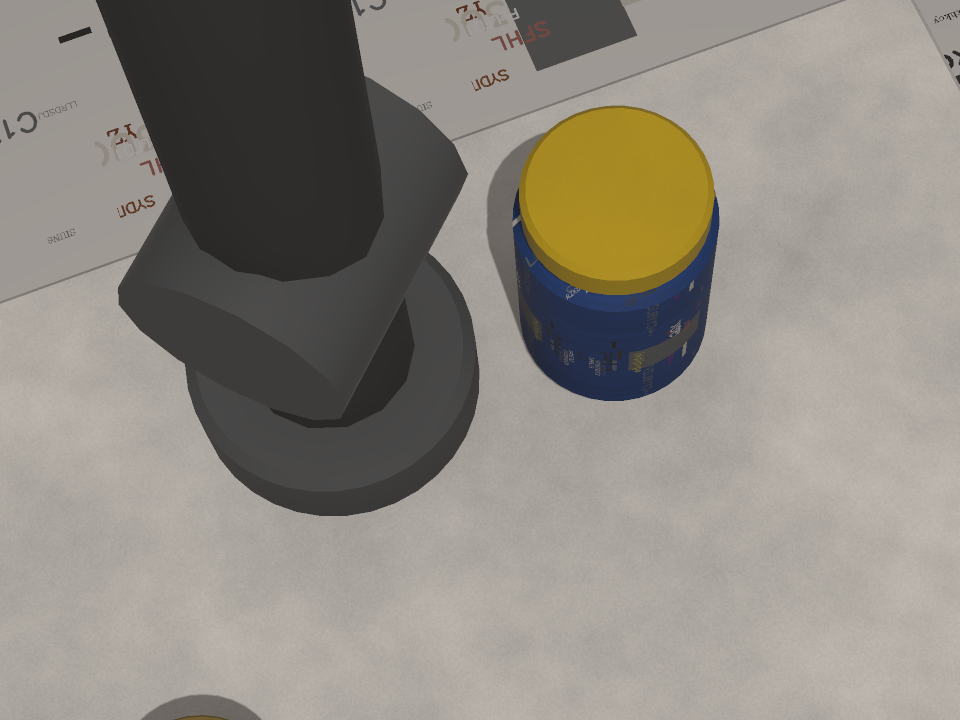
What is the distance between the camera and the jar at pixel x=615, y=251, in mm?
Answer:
About 632 millimeters
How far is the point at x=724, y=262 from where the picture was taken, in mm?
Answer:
About 743 millimeters
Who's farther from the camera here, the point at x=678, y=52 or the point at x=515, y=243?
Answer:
The point at x=678, y=52
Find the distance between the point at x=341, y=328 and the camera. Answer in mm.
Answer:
About 587 millimeters
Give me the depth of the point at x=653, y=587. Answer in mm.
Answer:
About 700 millimeters
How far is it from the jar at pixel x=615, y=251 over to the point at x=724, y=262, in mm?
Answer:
About 121 millimeters
